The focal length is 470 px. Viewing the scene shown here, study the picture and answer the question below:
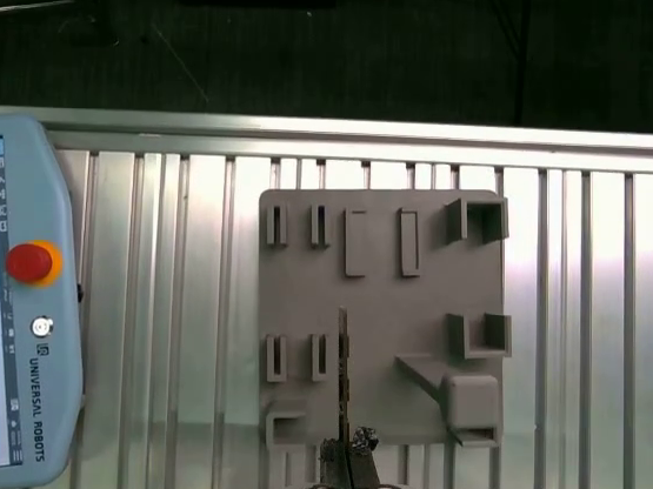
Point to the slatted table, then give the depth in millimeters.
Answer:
[599, 330], 408 millimeters

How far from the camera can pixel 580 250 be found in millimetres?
414

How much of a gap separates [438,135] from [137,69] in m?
1.071

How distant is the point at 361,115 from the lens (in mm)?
1240

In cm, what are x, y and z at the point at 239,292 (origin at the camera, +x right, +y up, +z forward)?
(-7.4, -4.1, 39.5)

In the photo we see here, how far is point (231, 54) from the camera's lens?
123.9 cm

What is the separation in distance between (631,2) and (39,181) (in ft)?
5.078

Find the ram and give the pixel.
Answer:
(342, 366)

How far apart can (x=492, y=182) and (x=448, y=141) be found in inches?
2.08

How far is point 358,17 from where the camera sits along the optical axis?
49.65 inches

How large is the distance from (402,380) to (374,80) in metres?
1.020

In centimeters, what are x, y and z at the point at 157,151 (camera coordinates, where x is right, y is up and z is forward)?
(-14.7, 8.1, 40.3)

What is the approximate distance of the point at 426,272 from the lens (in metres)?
0.399

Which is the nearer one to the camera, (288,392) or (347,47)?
(288,392)

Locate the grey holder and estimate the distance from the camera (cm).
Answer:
[411,295], 39.7 cm

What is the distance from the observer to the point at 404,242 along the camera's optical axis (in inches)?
15.46

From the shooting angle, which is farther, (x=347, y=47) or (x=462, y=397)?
(x=347, y=47)

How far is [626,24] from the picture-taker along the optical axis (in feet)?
4.270

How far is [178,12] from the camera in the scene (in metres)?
1.240
